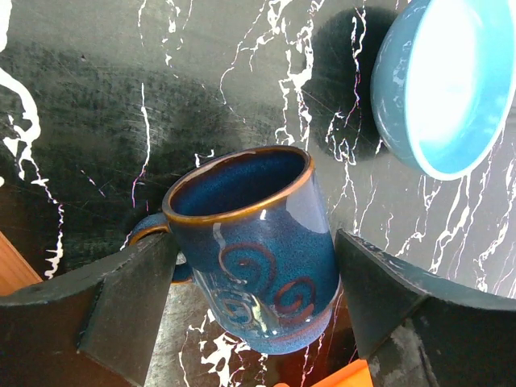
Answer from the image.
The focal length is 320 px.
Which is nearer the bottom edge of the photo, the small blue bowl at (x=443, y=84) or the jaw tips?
The jaw tips.
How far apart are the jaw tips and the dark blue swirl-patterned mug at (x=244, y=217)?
0.047 m.
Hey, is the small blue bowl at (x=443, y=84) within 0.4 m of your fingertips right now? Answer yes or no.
Yes.
